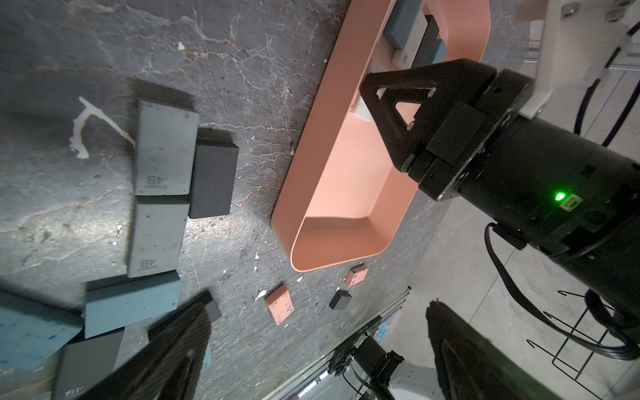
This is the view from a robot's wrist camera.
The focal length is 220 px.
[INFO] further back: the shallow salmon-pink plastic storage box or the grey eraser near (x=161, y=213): The shallow salmon-pink plastic storage box.
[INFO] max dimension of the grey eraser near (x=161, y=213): 46 mm.
